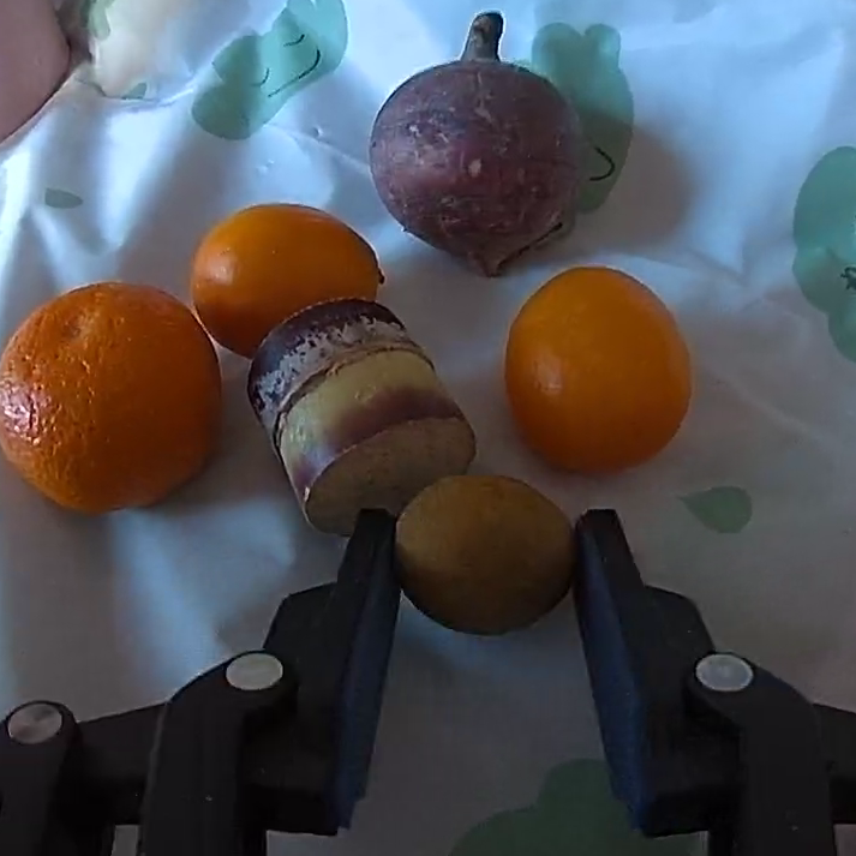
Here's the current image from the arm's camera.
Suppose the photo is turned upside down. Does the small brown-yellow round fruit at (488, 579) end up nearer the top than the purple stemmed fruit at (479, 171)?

Yes

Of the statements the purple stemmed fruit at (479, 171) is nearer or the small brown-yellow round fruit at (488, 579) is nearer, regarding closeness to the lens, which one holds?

The small brown-yellow round fruit is nearer

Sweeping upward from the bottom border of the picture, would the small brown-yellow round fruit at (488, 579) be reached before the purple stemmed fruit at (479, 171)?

Yes

